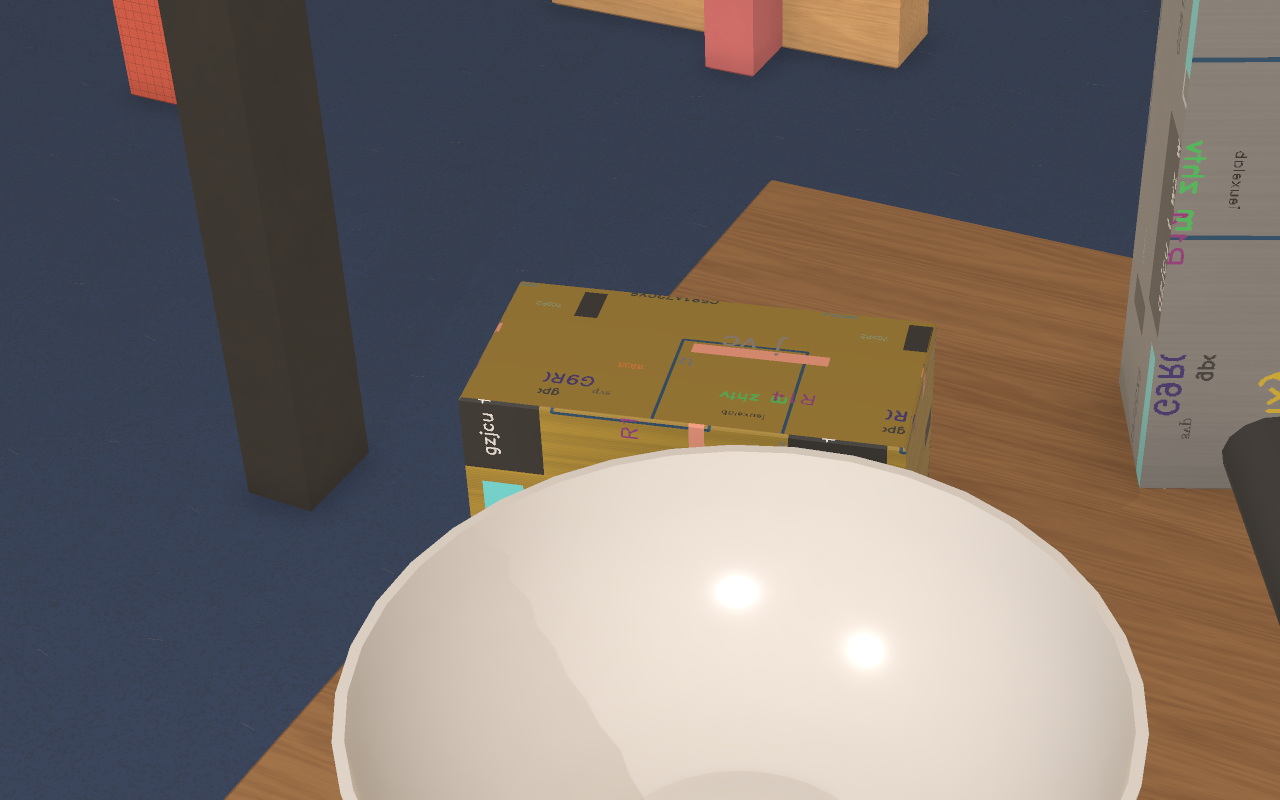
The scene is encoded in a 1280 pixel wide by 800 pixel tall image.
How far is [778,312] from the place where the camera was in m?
0.655

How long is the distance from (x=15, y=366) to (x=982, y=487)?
5.615 feet

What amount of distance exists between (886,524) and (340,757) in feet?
0.562

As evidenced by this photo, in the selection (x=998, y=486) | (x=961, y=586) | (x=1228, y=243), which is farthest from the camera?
(x=998, y=486)

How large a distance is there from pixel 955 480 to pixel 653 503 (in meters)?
0.139

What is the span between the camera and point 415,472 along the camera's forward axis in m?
2.058

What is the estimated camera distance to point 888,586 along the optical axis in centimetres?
59.8

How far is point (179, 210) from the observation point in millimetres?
2476

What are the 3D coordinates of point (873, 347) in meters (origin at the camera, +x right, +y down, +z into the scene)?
(0.069, -0.016, 0.637)

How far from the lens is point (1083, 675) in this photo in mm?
547

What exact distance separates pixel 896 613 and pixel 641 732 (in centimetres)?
7.8

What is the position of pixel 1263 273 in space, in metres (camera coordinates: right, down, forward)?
(0.186, -0.038, 0.642)

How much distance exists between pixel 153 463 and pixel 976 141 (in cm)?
104.2

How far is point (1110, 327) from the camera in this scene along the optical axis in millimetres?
768

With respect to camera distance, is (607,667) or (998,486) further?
(998,486)

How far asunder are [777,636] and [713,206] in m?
1.851

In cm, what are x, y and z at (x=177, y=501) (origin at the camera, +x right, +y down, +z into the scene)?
(-43.7, 9.6, 203.6)

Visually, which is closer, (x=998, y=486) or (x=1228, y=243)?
(x=1228, y=243)

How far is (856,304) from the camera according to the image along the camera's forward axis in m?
0.786

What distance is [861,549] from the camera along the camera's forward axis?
60.0 centimetres

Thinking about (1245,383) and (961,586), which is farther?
(1245,383)

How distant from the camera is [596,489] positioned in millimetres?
595

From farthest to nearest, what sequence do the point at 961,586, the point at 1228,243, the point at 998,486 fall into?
the point at 998,486 → the point at 1228,243 → the point at 961,586
